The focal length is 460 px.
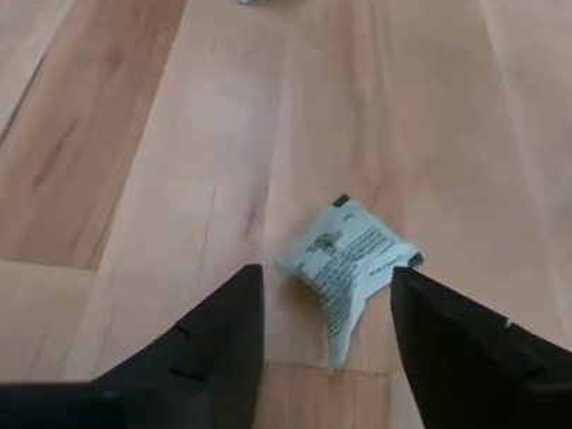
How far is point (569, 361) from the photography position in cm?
6.3

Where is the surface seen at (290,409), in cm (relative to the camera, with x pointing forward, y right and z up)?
(11.4, 0.1, -4.8)

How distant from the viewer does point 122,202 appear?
14.0 cm

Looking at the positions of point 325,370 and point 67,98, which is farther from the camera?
point 67,98

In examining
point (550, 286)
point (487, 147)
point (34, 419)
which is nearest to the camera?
point (34, 419)

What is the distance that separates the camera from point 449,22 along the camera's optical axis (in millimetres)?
208

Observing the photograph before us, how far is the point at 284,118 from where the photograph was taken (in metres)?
0.165

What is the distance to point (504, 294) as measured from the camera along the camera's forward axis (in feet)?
0.452

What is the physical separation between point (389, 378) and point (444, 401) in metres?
0.044

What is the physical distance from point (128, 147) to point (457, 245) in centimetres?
11.1

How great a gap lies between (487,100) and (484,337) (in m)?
0.139

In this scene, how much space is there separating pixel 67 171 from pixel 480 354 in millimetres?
127

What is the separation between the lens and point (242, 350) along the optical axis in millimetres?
78

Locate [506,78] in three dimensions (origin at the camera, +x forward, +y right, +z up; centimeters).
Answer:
(19.1, 9.3, 5.7)

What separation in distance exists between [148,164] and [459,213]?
0.103 metres

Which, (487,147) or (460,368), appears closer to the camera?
(460,368)

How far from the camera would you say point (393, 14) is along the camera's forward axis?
0.206m

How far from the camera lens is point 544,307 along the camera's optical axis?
0.137 metres

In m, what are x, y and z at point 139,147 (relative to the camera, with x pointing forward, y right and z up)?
(0.151, -0.048, 0.022)

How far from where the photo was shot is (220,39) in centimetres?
18.4

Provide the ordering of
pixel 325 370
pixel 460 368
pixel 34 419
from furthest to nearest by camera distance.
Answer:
1. pixel 325 370
2. pixel 460 368
3. pixel 34 419

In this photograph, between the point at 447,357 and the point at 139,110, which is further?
the point at 139,110

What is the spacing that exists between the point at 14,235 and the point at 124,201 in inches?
1.21
